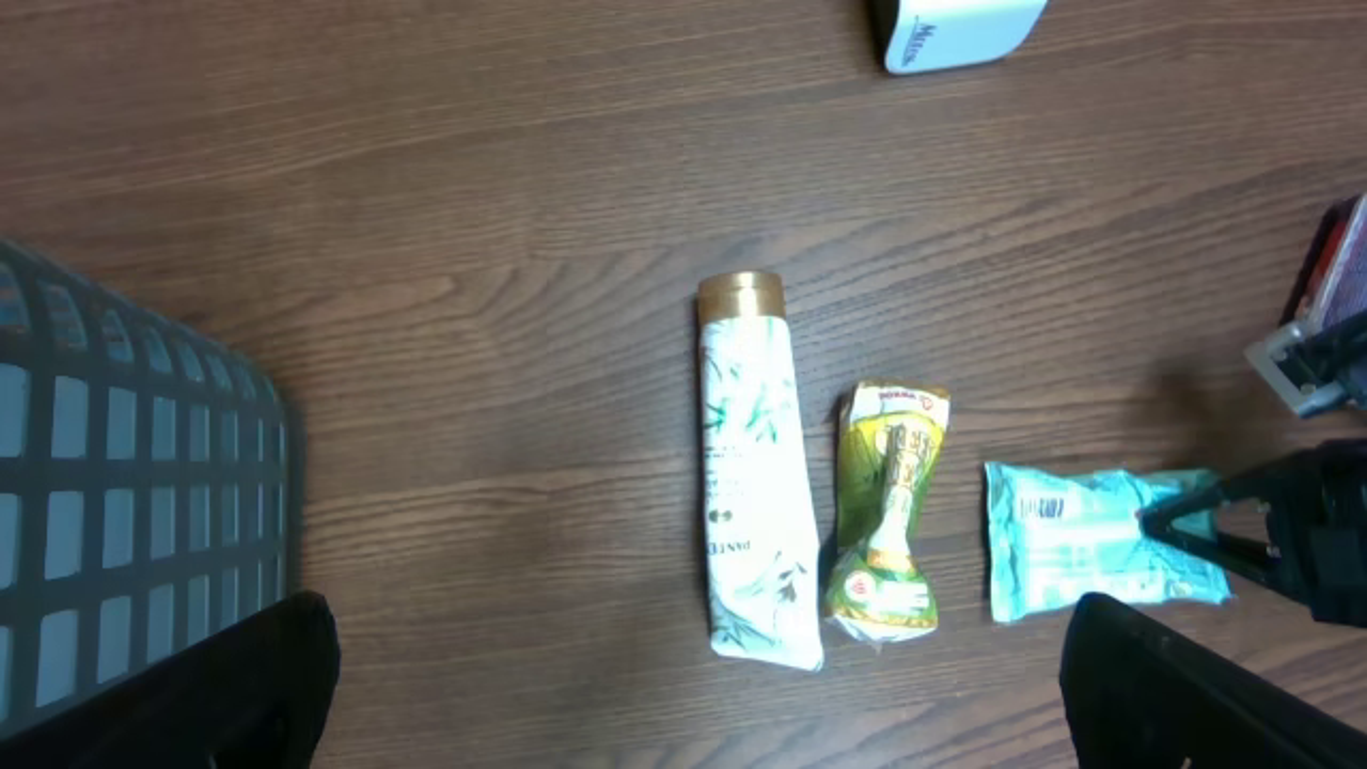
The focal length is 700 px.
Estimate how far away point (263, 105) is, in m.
0.429
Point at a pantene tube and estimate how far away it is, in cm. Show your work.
Location: (757, 492)
Opposite edges: (751, 272), (766, 660)
Size in pixels = √((766 − 751)² + (660 − 272)²) = 388 px
Real size ≈ 20.4 cm
Distance from the camera = focal length × real size / size in pixels = 700 × 20.4 / 388 = 36.8 cm
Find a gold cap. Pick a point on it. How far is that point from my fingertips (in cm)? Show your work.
Where the fingertips would meet: at (678, 632), depth ≈ 9.5 cm
Gold cap: at (737, 295), depth ≈ 37.6 cm
Ahead = object depth − fingertip depth = 37.6 − 9.5 = 28.1 cm
Right of the fingertips ≈ 2.9 cm
Down from the fingertips ≈ -8.3 cm
Distance = √(ahead² + right² + down²) = √(28.1² + 2.9² + (-8.3)²) = 29.4 cm
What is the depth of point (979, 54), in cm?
42.6
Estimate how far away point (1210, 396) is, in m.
0.418
